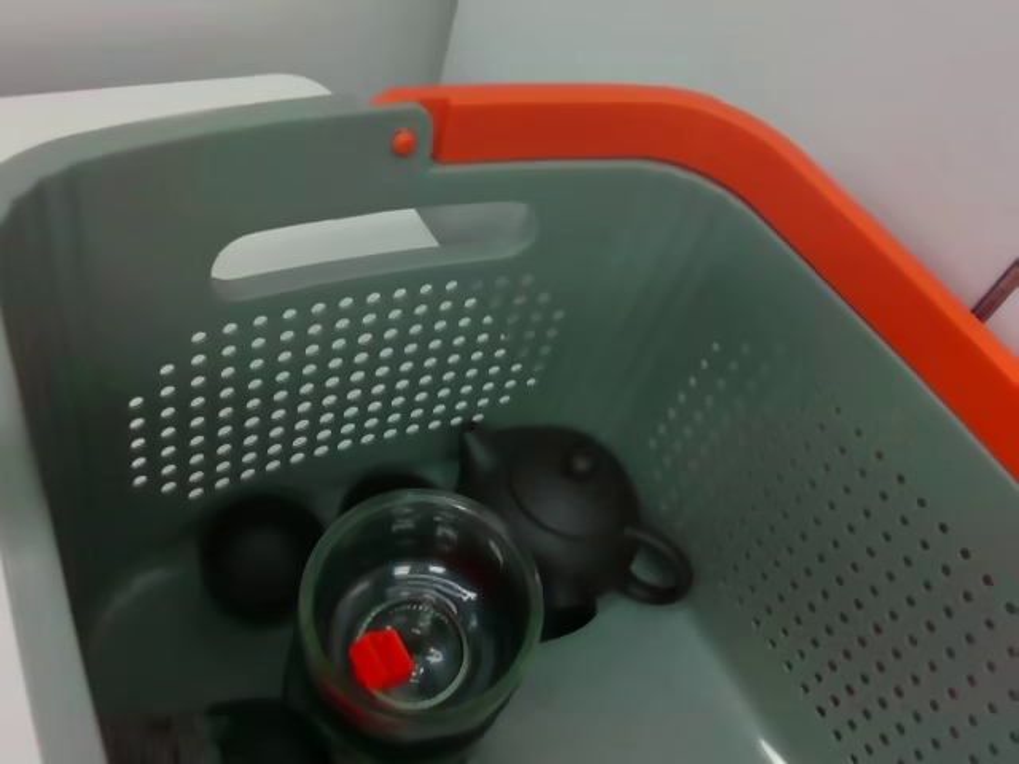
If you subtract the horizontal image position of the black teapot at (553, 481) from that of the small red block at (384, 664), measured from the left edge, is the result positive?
no
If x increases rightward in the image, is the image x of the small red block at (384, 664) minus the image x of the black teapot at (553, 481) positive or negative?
negative
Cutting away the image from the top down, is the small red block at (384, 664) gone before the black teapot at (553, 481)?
no
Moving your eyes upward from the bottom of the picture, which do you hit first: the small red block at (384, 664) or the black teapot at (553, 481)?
the small red block
